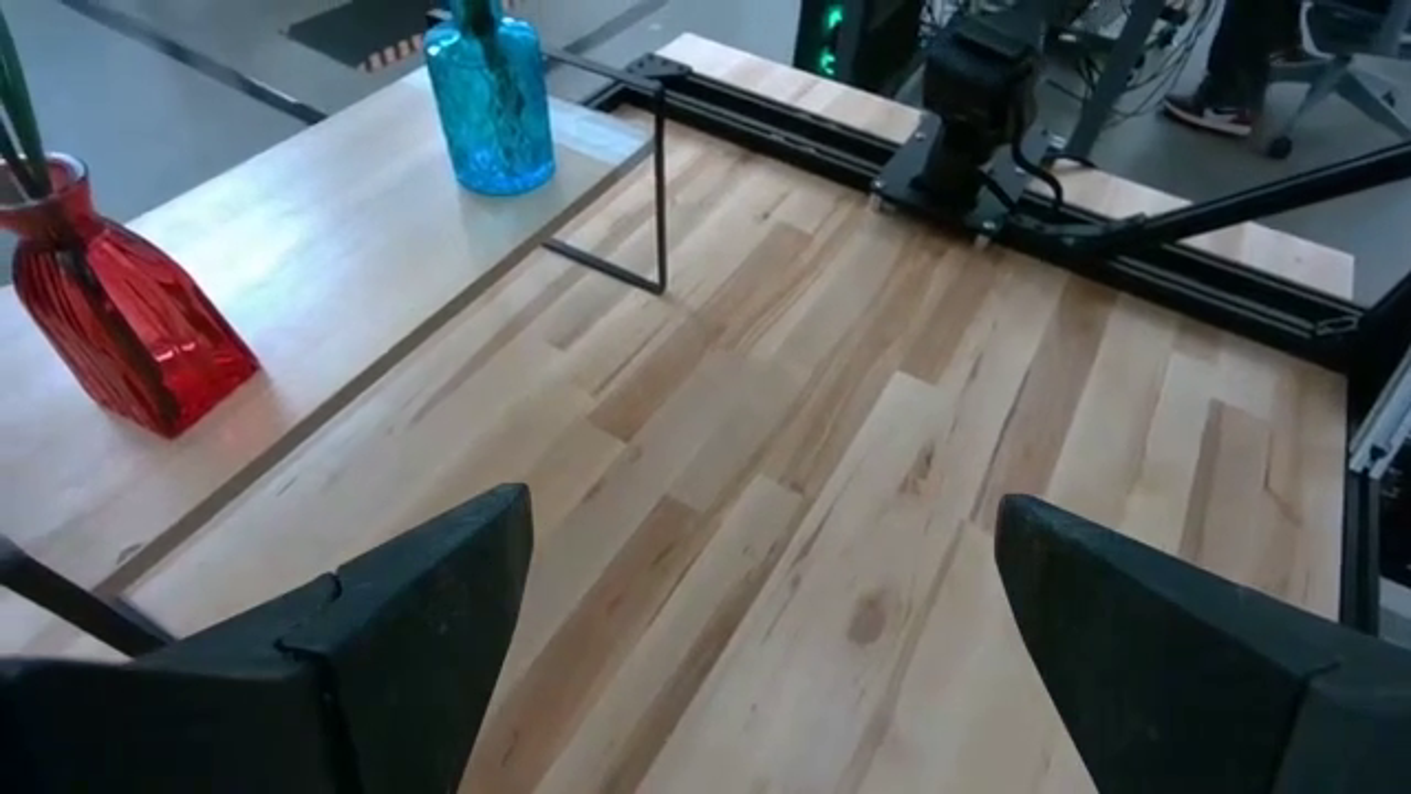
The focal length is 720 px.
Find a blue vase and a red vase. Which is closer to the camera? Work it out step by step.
Blue vase: at (481, 45), depth ≈ 38.3 cm
Red vase: at (144, 340), depth ≈ 29.2 cm
Depths: 29.2 < 38.3
Answer: red vase
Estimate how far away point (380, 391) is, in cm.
52.5
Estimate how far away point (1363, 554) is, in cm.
47.5
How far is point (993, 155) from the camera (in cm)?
65.3
